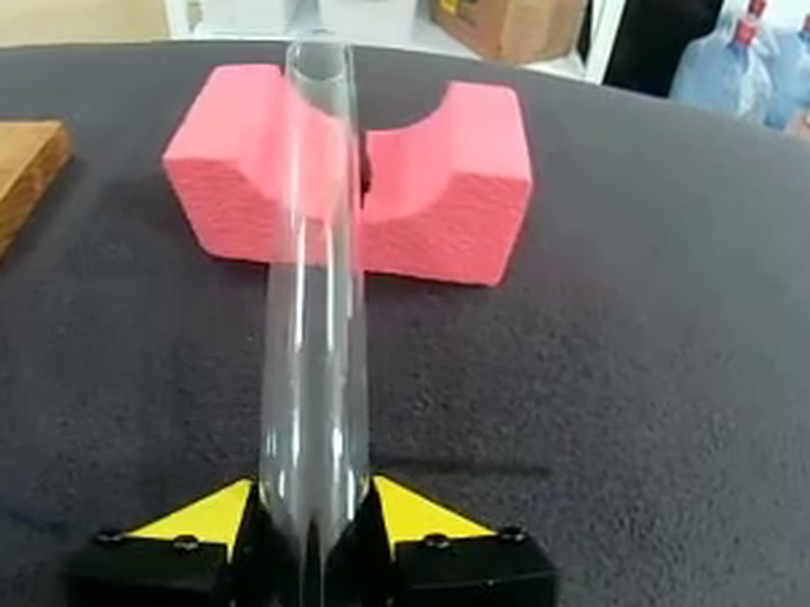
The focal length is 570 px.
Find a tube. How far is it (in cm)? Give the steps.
Position in the image: (314, 474)
Edge pixels: (260, 462), (364, 462)
Span in the image = 364 - 260 = 104 px
Real span ≈ 2.0 cm
Distance = focal length · real span / span in the image = 570 · 2.0 / 104 = 11.0 cm
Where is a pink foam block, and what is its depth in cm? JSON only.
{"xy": [450, 177], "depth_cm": 12.8}
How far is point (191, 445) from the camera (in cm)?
12.4
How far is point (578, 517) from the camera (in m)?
0.112
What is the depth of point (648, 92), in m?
1.438
